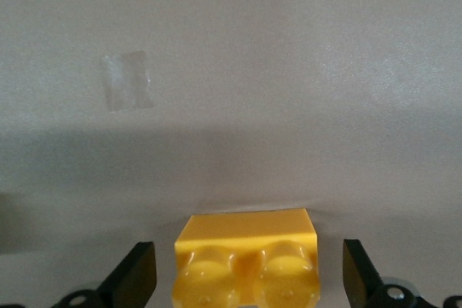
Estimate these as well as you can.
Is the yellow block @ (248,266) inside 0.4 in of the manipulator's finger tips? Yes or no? no
